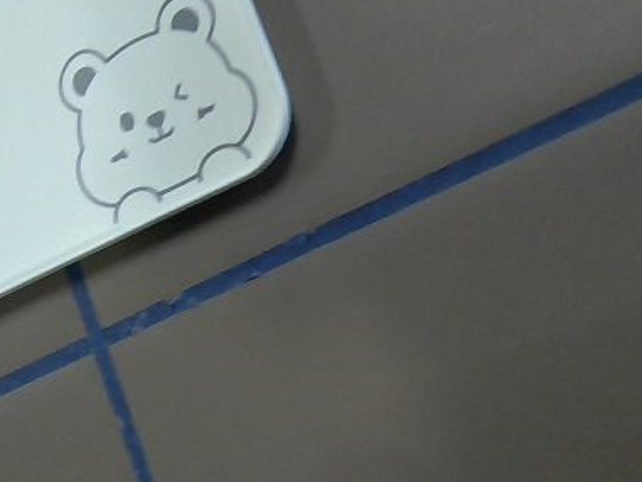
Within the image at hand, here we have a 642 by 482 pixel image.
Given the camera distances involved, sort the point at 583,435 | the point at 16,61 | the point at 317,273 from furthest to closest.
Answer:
the point at 16,61, the point at 317,273, the point at 583,435

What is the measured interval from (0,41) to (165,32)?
112 mm

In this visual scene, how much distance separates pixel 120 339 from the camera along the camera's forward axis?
0.407m

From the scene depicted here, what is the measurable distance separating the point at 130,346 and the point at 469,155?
198 mm

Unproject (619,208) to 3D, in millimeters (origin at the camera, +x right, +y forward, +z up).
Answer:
(123, 324, 14)

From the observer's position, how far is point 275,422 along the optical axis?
1.224 ft

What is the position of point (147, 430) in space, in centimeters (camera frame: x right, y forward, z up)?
(-8.9, 39.8, -9.8)

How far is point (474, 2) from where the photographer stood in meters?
0.351

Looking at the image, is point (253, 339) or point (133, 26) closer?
point (253, 339)

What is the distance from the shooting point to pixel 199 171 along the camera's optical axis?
0.393 m

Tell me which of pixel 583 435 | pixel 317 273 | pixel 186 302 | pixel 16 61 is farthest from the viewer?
pixel 16 61

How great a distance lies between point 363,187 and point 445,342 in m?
0.080

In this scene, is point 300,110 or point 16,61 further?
point 16,61

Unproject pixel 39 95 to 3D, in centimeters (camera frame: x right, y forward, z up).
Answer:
(-15.8, 43.4, 8.2)

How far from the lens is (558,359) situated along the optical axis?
329 mm

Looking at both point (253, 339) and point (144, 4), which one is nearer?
point (253, 339)

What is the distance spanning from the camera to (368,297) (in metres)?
0.360

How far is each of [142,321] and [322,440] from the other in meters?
0.114

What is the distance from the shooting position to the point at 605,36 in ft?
1.083

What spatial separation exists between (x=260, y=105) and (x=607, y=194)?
166 millimetres

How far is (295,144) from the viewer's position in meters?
0.377

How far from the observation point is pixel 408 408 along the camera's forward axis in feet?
1.151

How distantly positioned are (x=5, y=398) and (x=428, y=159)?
0.269 meters
